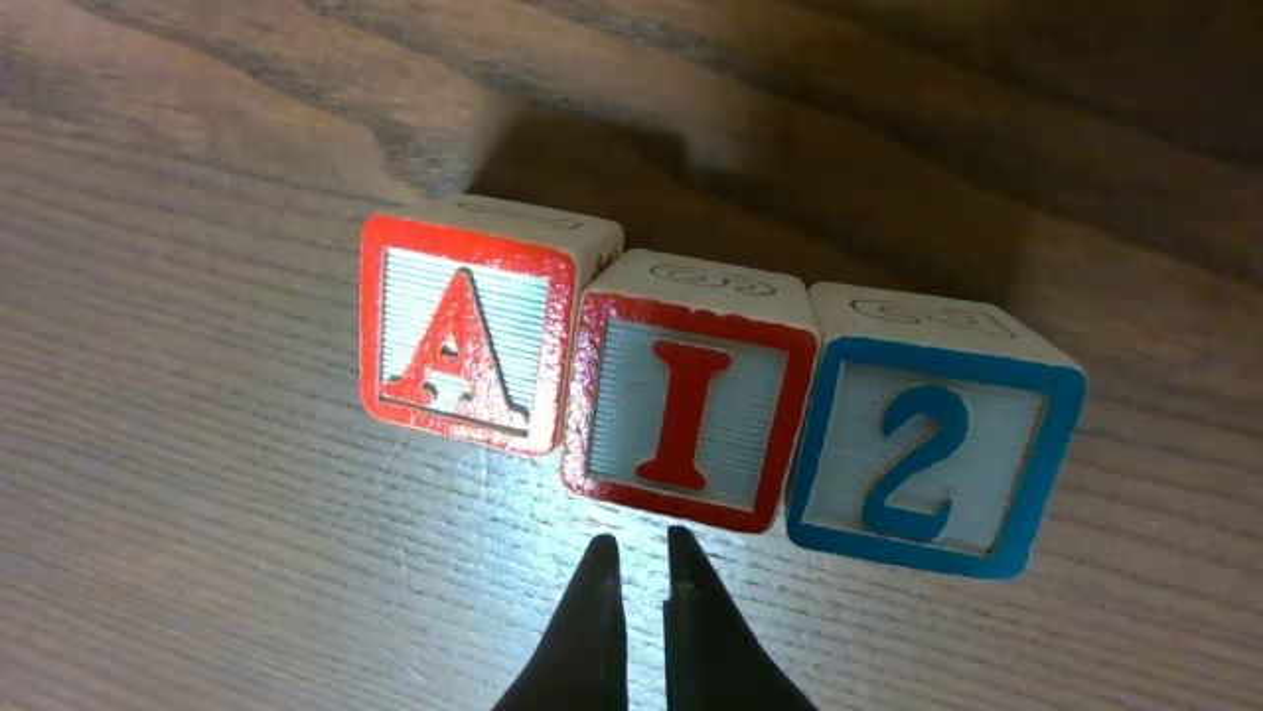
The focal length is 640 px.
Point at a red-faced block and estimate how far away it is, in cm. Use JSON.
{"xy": [699, 332], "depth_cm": 7.7}
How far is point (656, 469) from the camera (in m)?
0.084
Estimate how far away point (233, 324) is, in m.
0.127
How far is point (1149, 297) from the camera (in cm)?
9.5
